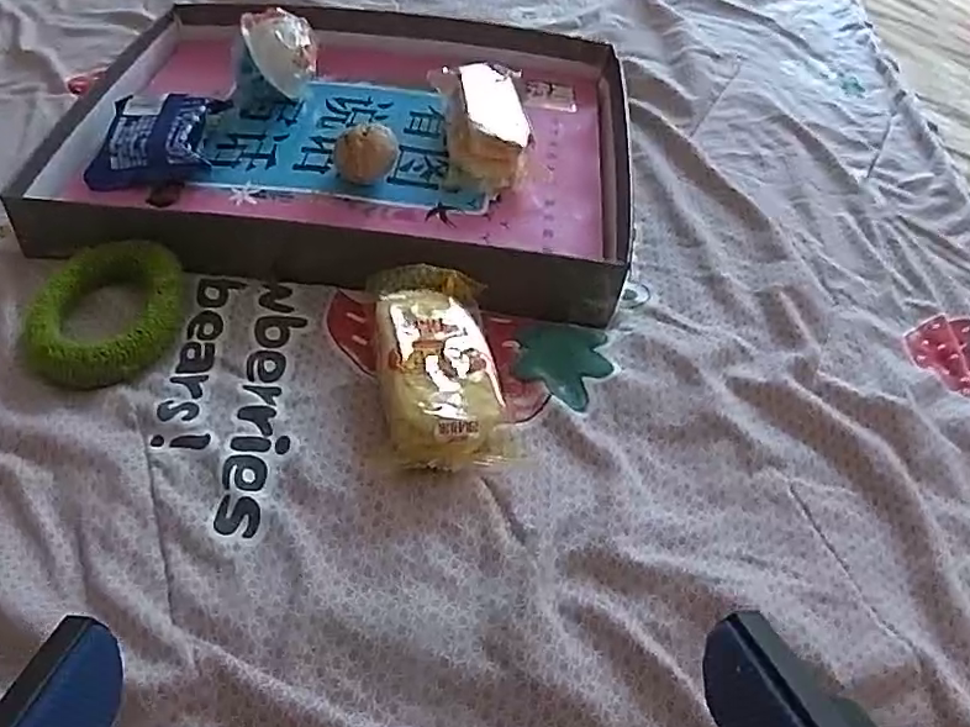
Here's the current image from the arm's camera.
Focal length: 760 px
**Which way would a fan aimed from the yellow snack pack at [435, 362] at the blue snack packet at [147, 149] push the air, right or left as seen by the camera?**
Left

**If a robot correctly reported which side of the yellow snack pack the blue snack packet at [147, 149] is on, what did it report, left or right?**
Left

